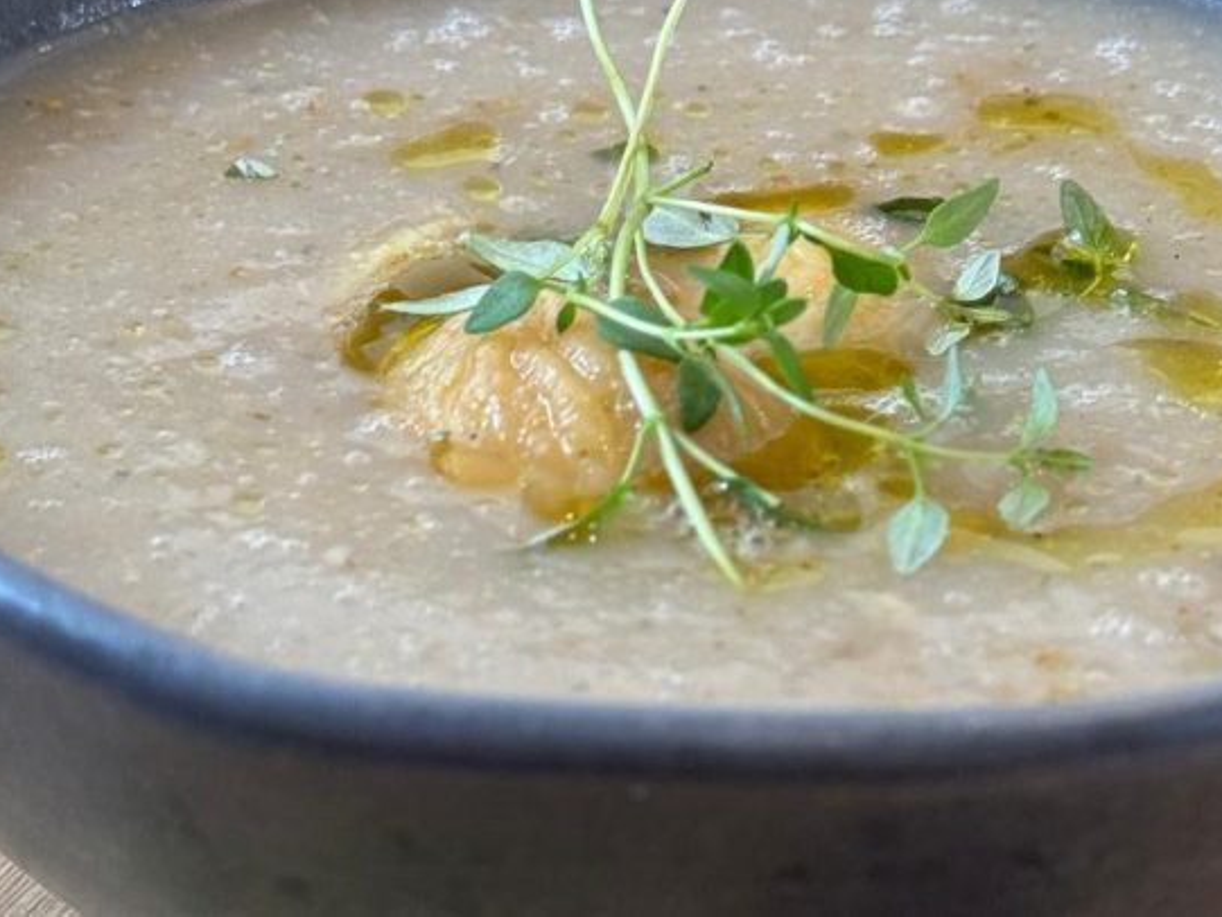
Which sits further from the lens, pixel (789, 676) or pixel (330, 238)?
pixel (330, 238)
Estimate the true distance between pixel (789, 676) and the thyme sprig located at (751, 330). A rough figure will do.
3 centimetres
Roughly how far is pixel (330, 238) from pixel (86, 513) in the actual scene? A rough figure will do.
5 centimetres
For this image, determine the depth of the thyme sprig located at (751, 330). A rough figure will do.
30 centimetres
